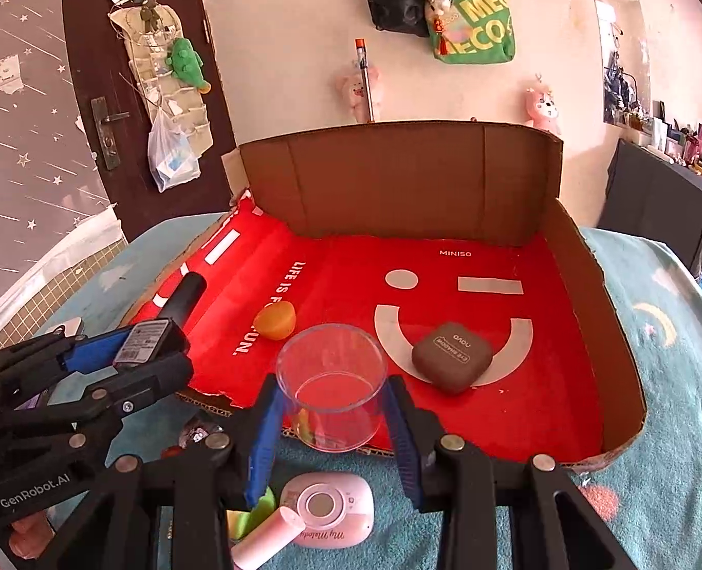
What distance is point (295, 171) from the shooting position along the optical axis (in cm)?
34.6

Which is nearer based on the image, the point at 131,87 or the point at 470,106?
the point at 131,87

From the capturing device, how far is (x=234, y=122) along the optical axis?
4.371ft

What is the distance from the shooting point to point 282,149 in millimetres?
332

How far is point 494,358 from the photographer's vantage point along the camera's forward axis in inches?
8.43

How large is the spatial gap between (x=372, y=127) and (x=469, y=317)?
205 millimetres

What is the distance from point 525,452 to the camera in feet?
0.49

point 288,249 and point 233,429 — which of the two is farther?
point 288,249

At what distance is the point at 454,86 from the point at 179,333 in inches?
51.99

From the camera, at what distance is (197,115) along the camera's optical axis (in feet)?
3.44

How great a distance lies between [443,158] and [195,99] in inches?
47.57

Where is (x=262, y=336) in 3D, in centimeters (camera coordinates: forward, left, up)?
(26.3, 7.7, -4.4)

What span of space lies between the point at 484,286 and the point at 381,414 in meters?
0.21

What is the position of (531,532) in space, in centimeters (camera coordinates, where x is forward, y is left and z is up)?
(4.6, -4.2, -5.5)

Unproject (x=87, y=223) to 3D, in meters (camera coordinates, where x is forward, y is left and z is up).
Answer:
(0.633, 0.723, 0.185)

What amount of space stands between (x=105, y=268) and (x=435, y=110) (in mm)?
1249

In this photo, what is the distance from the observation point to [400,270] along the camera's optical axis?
0.32 meters

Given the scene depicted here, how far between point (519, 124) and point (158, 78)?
1.42 meters

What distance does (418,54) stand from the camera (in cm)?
98.6

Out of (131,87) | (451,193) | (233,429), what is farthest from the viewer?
(131,87)

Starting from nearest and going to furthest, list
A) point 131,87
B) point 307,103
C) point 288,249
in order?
point 288,249, point 131,87, point 307,103

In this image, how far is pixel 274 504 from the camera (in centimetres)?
13.5
